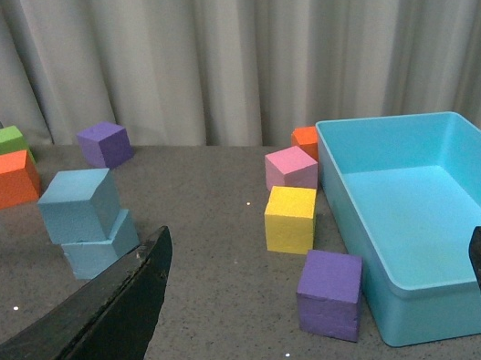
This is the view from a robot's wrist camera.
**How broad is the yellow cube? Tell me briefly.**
Close to 6.1 cm.

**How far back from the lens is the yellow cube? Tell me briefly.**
The yellow cube sits about 43.7 cm away.

